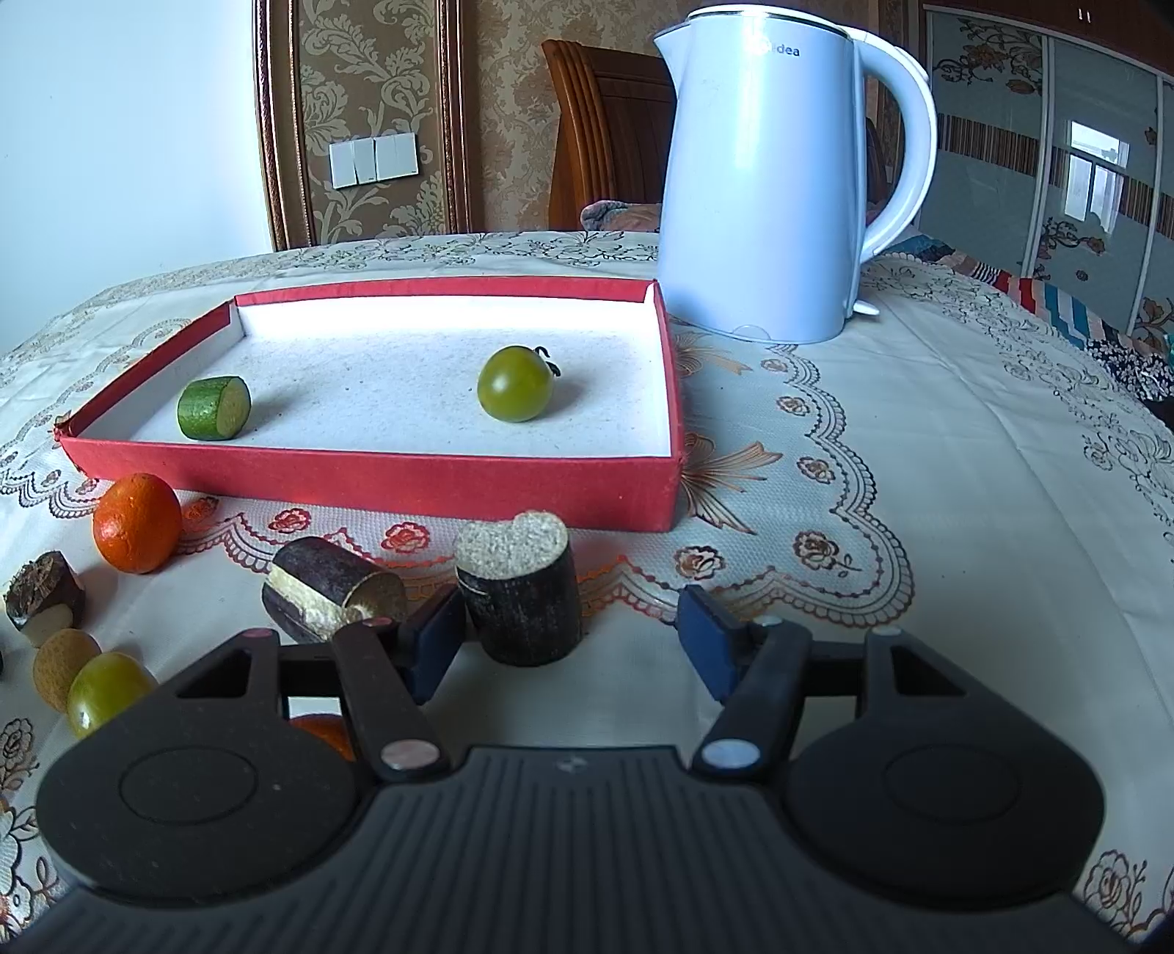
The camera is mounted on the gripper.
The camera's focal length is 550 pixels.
Stitching this image onto the right end of a panorama, would the light blue electric kettle sit nearer the stitch line than the far edge?
(A) yes
(B) no
Answer: B
Which is safer from a crop that removes the bottom part of the photo, the dark cut cylinder at (527, 617) or the light blue electric kettle?
(A) the light blue electric kettle
(B) the dark cut cylinder
Answer: A
To slide the light blue electric kettle toward the round green tomato at (515, 385), which way do I push it, right or left, from the camera's view?
(A) right
(B) left
Answer: B
Suppose a lens blur is added that grows stronger with distance from the camera. Which of the light blue electric kettle or the dark cut cylinder at (527, 617) would be less blurred?
(A) the dark cut cylinder
(B) the light blue electric kettle
Answer: A
If the dark cut cylinder at (527, 617) were put where the round green tomato at (515, 385) is and the round green tomato at (515, 385) where the dark cut cylinder at (527, 617) is, would the round green tomato at (515, 385) be moving away from the camera?
(A) no
(B) yes
Answer: A
If fog creeps into the image from the bottom edge, which of the dark cut cylinder at (527, 617) or the light blue electric kettle is swallowed first?
(A) the light blue electric kettle
(B) the dark cut cylinder
Answer: B
